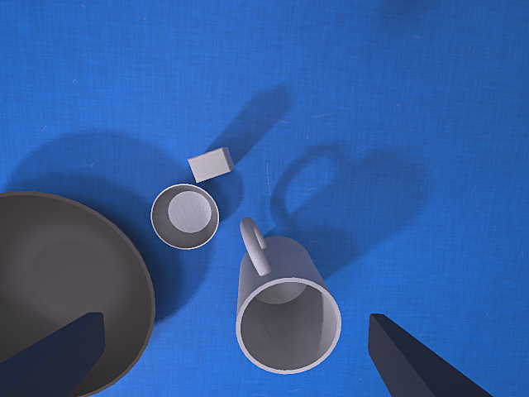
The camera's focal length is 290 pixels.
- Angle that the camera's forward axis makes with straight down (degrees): 10°
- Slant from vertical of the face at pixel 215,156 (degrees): 90°
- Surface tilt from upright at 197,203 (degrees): 90°
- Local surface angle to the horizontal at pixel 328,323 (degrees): 90°
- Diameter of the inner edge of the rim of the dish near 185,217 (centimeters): 5.6cm
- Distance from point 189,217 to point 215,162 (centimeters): 8.2cm
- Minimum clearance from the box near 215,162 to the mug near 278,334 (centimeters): 3.9cm
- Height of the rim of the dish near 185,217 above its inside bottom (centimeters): 2.0cm
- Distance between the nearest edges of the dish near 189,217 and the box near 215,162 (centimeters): 0.8cm
